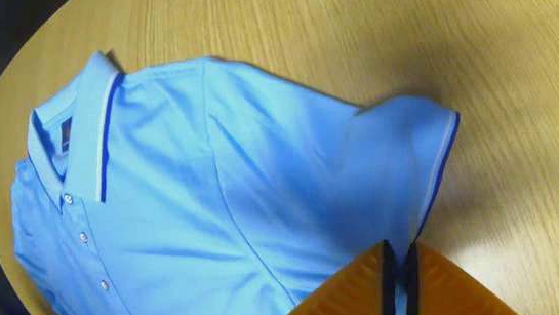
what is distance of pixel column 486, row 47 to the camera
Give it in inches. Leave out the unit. 5.6
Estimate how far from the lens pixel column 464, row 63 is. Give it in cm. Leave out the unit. 14.8
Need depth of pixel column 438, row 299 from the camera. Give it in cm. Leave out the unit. 9.3
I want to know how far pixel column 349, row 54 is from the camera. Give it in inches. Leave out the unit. 6.8
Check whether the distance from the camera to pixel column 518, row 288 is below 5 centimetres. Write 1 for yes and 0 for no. 0
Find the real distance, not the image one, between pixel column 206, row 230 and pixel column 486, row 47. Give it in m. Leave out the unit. 0.204
